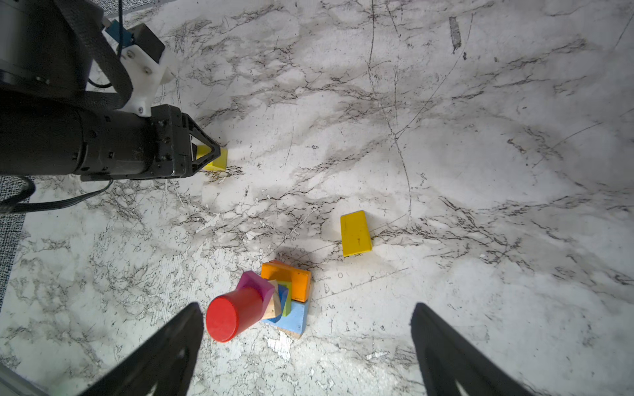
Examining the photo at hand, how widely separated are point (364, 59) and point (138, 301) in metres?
0.48

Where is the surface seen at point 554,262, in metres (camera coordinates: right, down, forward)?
(0.227, 0.062, 0.203)

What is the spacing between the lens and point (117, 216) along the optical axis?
395mm

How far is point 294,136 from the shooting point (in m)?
0.31

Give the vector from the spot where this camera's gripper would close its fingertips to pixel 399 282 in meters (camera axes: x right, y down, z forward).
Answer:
(0.100, 0.043, 0.146)

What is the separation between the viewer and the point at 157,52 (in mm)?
236

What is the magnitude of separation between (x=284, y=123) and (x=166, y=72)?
14.5 centimetres

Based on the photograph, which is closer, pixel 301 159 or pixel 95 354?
pixel 301 159

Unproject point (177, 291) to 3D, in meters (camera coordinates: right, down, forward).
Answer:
(-0.195, 0.140, 0.329)

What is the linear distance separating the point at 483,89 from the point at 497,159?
7.5 centimetres

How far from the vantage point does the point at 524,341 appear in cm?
20.2

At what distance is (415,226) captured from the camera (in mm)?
243

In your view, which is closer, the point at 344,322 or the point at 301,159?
the point at 344,322

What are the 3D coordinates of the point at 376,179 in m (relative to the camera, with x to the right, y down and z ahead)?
(0.081, -0.012, 0.264)

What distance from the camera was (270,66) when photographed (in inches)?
13.31

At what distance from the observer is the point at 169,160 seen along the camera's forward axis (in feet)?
0.71

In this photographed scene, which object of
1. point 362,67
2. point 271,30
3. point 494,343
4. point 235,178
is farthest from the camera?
point 271,30

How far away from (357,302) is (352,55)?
29.3 cm

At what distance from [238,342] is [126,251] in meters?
0.25

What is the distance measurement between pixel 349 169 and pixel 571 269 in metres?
0.22

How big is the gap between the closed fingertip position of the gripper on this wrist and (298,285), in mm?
158

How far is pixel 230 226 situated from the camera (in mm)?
318

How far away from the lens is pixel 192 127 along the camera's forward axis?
0.843ft

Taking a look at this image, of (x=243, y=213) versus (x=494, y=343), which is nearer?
(x=494, y=343)

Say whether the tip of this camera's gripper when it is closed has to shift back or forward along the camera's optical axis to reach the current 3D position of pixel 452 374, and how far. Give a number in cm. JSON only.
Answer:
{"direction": "back", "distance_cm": 2.5}

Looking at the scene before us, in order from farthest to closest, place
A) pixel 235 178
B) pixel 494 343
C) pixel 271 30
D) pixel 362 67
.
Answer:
pixel 271 30
pixel 235 178
pixel 362 67
pixel 494 343

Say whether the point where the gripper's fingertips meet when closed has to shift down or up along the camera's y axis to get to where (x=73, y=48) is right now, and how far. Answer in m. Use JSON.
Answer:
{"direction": "up", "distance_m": 0.133}
